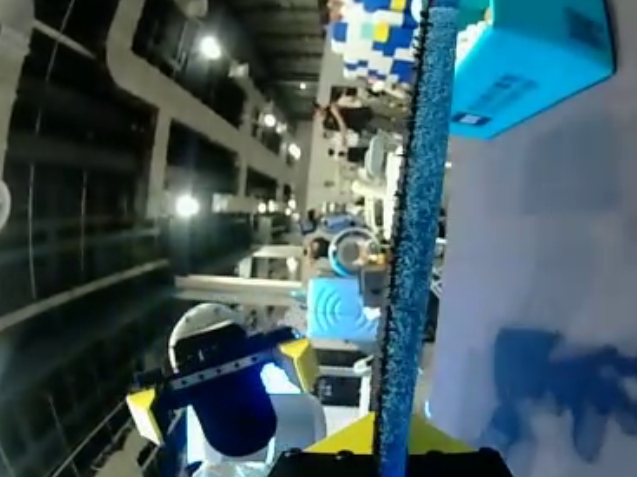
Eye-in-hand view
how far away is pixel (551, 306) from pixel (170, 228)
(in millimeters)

6832 mm.

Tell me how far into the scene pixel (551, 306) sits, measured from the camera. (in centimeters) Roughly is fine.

36 cm.

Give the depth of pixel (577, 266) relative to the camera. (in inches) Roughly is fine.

12 in.

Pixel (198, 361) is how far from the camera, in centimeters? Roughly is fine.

26 cm.

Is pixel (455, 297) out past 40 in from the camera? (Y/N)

N.

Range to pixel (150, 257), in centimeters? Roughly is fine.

601 cm.

